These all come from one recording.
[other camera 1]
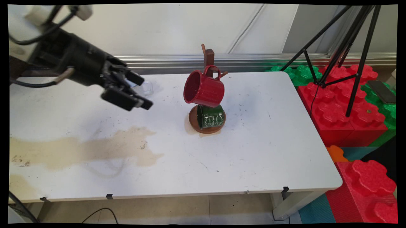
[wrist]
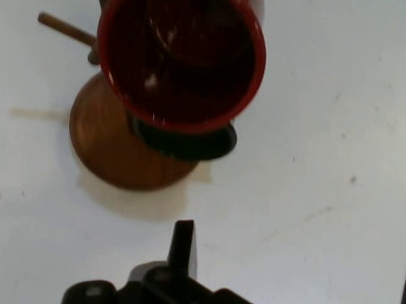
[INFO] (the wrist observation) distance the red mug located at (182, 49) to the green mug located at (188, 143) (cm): 10.2
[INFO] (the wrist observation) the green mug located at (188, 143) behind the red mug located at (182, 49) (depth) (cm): 7.6
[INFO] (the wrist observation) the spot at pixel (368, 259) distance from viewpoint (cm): 50.2
